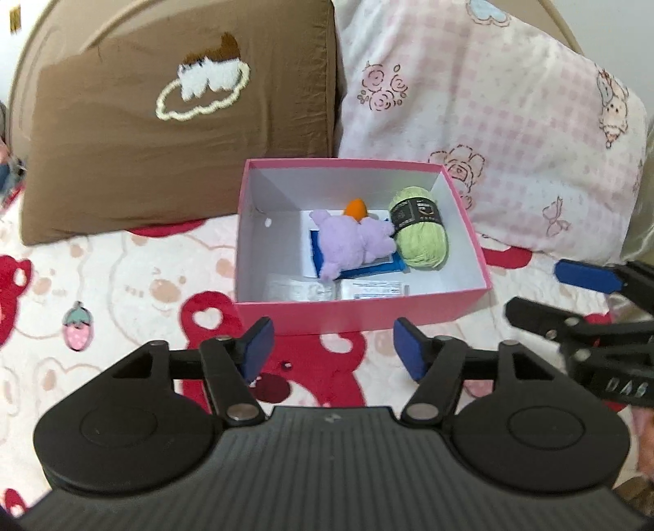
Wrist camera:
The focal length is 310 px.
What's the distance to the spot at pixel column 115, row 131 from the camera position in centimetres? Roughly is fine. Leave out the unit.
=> 35
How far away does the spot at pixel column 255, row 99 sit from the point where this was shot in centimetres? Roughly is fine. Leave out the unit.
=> 36
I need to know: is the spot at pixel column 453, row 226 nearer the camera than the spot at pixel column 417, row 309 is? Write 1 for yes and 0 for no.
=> 0
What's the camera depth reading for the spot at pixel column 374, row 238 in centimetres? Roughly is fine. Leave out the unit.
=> 39
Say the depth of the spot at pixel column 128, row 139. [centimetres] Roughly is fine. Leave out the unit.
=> 36
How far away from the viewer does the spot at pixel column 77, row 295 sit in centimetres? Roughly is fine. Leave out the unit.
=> 35
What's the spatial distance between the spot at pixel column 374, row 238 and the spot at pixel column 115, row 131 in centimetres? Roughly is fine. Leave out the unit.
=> 42
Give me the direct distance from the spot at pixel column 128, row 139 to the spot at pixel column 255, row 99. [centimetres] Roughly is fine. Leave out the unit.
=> 20
